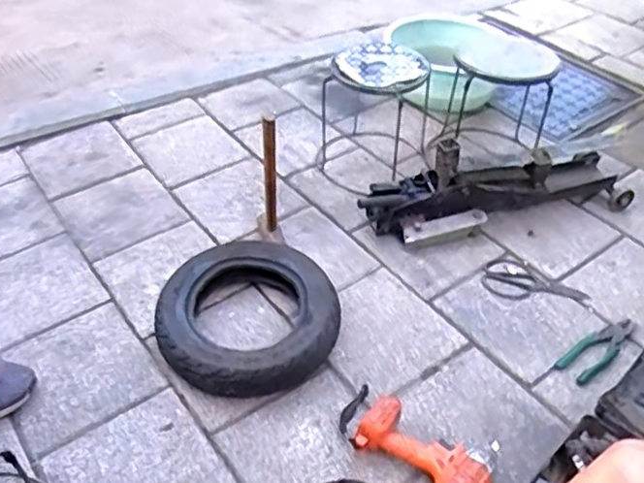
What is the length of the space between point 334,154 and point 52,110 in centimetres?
79.1

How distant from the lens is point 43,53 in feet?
6.619

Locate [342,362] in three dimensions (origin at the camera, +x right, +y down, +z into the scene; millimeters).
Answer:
(38, 219, 1137)

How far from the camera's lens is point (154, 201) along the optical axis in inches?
56.65

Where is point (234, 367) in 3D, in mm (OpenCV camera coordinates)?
(-146, 209, 1032)

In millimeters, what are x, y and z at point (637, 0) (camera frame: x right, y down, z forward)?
(1092, -835, 2205)

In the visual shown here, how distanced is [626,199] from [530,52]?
388 millimetres

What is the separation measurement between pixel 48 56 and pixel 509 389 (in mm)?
1740

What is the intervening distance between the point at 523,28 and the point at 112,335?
1.696 m

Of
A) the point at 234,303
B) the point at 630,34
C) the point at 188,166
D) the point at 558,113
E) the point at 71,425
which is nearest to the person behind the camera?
the point at 71,425

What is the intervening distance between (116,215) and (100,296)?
0.878 ft

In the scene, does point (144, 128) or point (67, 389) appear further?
point (144, 128)

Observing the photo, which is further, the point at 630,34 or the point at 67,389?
the point at 630,34

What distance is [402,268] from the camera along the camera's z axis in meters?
1.300

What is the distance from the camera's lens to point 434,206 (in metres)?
1.337

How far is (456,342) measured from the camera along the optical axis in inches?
45.87

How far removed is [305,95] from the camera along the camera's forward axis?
6.076ft

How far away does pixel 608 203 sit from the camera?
56.25 inches

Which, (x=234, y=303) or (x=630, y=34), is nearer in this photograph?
(x=234, y=303)

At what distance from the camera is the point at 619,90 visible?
185.9 cm

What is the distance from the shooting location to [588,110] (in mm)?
1778

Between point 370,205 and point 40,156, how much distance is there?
852mm

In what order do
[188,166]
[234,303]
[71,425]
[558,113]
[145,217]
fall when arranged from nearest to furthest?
[71,425]
[234,303]
[145,217]
[188,166]
[558,113]
